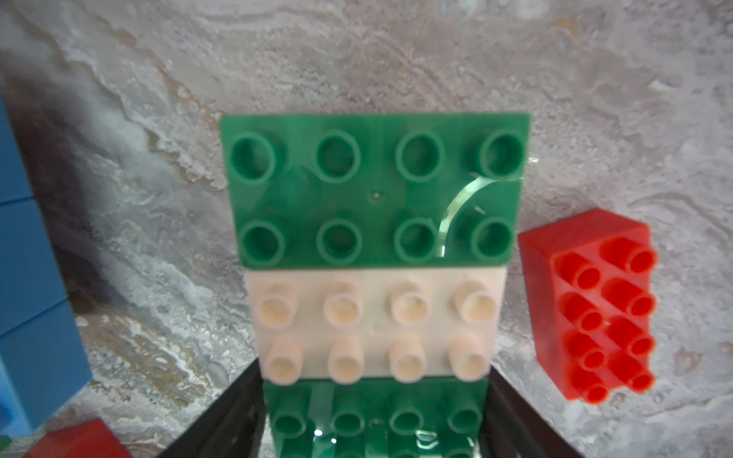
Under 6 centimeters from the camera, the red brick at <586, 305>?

no

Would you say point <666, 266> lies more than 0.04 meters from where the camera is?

yes

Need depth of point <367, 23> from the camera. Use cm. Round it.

8 centimeters

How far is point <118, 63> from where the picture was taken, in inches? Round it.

3 inches

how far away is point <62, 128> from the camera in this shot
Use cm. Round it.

9 centimeters

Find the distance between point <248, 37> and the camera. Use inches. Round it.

3 inches

